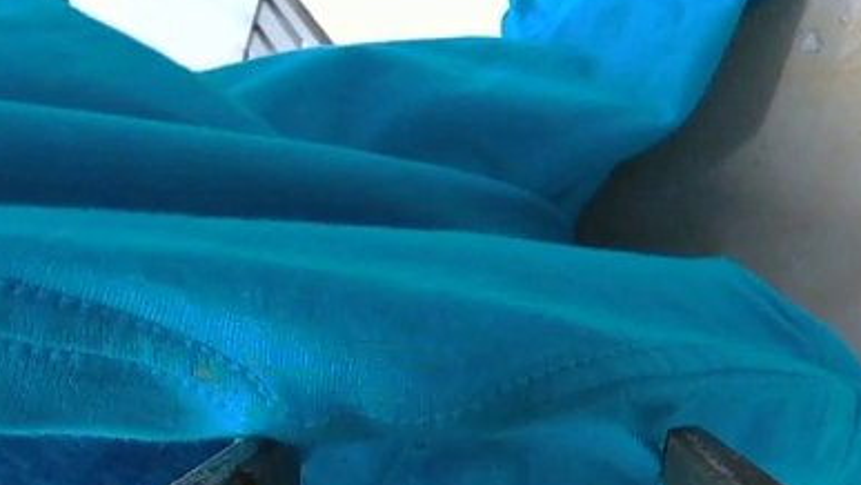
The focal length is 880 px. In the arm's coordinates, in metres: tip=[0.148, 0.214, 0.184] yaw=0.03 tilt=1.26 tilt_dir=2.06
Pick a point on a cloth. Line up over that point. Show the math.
Cloth: at (90, 261)
Spot straight below the gripper: (485, 430)
Error right in the picture ≈ -0.011 m
Error up in the picture ≈ 0.023 m
Picture right, in the arm's axes = (cos(yaw), sin(yaw)) = (cos(0.03), sin(0.03)) = (1.000, 0.030)
Picture up, in the arm's axes = (-sin(yaw), cos(yaw)) = (-0.030, 1.000)
Move = error right × picture right + error up × picture up = -0.011 × (1.000, 0.030) + 0.023 × (-0.030, 1.000) = (-0.012, 0.023) m
New position = tip + move = (0.148, 0.214) + (-0.012, 0.023) = (0.136, 0.237) m
Distance to move = √((-0.012)² + 0.023²) = 0.026 m
Already lined up (within 0.02 m)? 0.026 ≥ 0.02, so no
